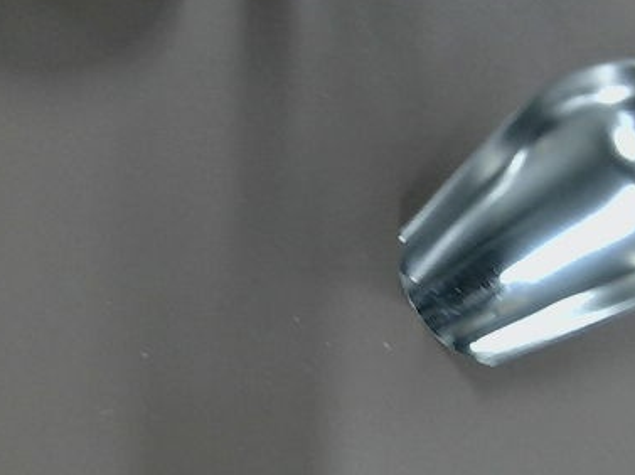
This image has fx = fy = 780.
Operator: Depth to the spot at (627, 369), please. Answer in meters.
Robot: 0.344 m.
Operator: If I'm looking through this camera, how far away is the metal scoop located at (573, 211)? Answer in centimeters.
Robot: 32.7 cm.
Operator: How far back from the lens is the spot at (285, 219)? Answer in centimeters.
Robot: 36.8 cm.
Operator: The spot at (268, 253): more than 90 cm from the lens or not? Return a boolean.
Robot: False
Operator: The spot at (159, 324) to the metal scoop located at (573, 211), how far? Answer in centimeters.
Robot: 19.4 cm.
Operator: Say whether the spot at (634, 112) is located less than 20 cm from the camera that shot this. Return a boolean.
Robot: False
